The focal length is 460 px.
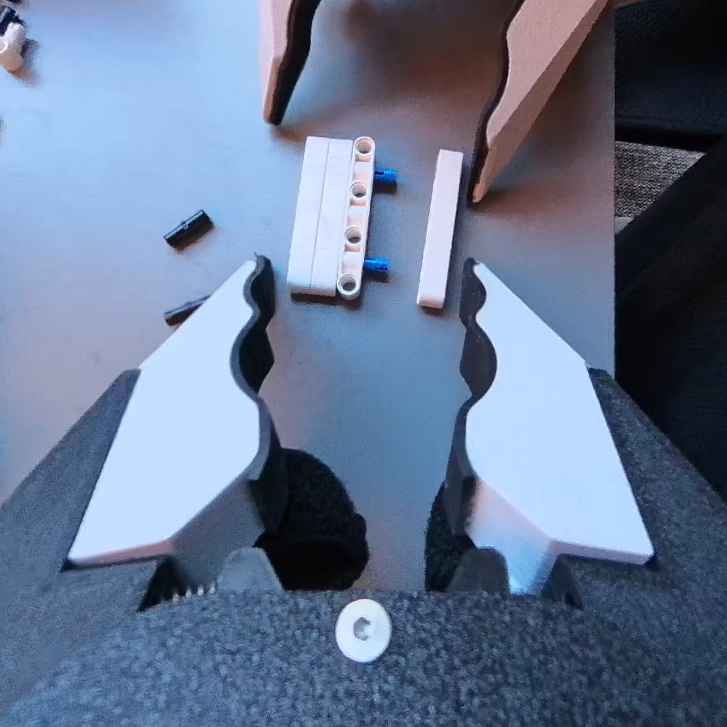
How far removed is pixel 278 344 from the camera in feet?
0.487

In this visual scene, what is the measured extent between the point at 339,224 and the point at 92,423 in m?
0.094

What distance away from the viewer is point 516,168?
0.504ft

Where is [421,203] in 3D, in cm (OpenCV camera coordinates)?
(2.1, -5.7, 15.2)

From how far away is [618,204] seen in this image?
0.908 meters

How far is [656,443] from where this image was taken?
0.255 ft

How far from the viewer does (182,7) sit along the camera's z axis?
16.0cm

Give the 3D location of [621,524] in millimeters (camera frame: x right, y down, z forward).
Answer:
(37, 22, 67)

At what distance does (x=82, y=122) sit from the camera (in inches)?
6.13

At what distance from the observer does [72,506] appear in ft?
0.229

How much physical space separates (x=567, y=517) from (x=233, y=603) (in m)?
0.046

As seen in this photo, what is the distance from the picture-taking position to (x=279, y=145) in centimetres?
15.5

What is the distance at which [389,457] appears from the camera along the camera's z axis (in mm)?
145

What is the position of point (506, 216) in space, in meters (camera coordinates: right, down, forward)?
(0.050, -0.052, 0.152)
